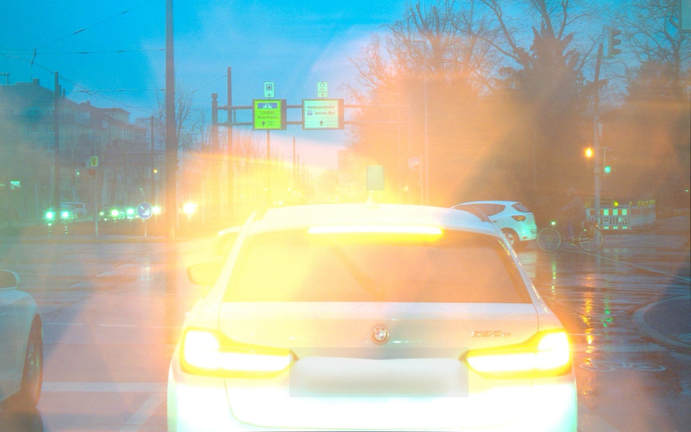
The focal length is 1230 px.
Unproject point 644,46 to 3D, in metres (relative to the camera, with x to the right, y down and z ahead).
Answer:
(4.06, -2.20, 16.62)

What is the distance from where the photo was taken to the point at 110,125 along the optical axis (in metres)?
48.8

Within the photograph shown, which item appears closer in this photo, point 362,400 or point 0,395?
point 362,400

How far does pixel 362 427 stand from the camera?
4.84 meters

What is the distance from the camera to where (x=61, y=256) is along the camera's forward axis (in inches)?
1741

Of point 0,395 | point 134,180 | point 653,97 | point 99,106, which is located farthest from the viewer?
point 99,106

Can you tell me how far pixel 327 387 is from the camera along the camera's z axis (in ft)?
15.9

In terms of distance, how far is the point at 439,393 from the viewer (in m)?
4.85

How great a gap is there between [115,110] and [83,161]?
2.35 metres

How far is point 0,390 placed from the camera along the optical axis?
24.1 ft

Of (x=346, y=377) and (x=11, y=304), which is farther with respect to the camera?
(x=11, y=304)

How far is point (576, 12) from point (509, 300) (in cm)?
1248

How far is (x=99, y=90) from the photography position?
4867cm

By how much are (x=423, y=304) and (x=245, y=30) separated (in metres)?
64.9

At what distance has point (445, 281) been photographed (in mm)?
4885

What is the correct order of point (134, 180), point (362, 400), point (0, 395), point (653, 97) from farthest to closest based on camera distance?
point (134, 180)
point (653, 97)
point (0, 395)
point (362, 400)

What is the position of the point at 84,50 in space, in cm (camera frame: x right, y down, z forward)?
(-1014, -629, 4838)

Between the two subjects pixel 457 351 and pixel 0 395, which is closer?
pixel 457 351

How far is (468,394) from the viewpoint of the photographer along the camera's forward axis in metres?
4.88

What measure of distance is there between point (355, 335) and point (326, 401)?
28cm

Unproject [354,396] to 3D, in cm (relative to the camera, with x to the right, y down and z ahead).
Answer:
(4, 72, 484)

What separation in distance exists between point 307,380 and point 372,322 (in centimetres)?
34

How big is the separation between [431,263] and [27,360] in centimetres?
428
